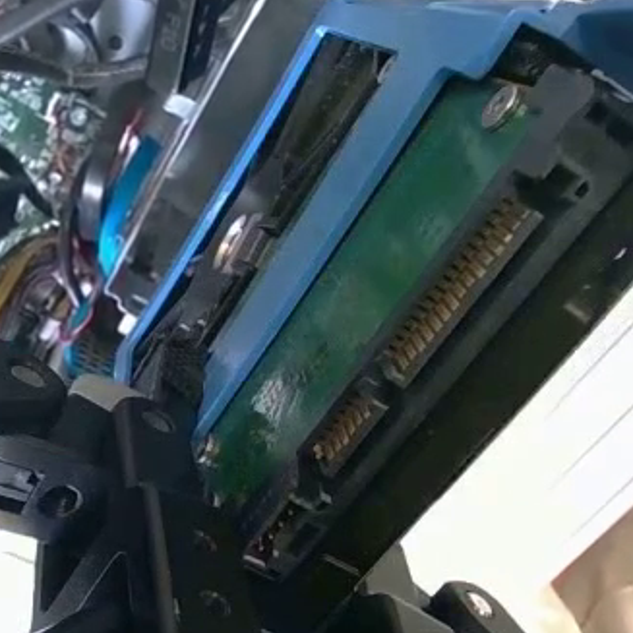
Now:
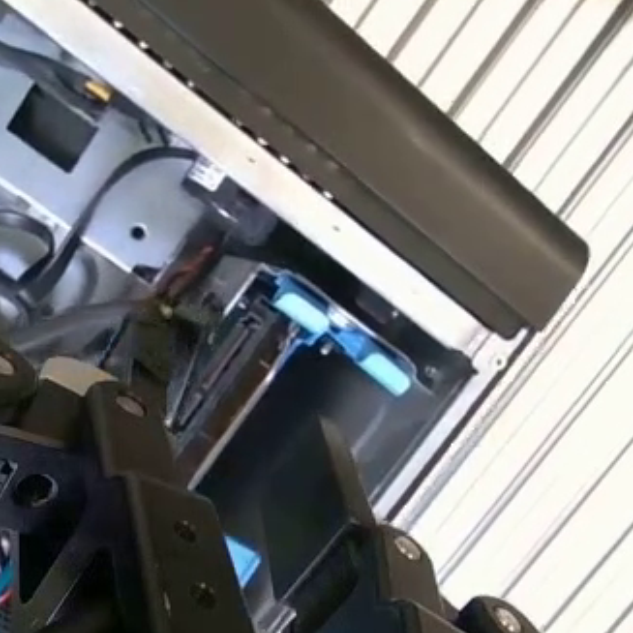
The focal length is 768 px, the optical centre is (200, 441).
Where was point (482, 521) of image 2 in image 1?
hidden
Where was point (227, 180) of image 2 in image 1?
out of view
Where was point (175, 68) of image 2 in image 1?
out of view
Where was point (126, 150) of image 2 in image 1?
out of view
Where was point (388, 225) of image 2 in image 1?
out of view
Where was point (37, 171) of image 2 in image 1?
out of view
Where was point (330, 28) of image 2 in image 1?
out of view
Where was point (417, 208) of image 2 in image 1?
out of view
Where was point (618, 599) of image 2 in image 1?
out of view
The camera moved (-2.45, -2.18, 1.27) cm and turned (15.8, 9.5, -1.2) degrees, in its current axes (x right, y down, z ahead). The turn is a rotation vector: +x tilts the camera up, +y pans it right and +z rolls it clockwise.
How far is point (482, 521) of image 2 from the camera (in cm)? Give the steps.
In image 1: hidden, so can't triangulate
Depth by eye: about 42.7 cm
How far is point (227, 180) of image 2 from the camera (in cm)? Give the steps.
In image 1: out of view, so can't triangulate
Depth by eye: about 21.6 cm
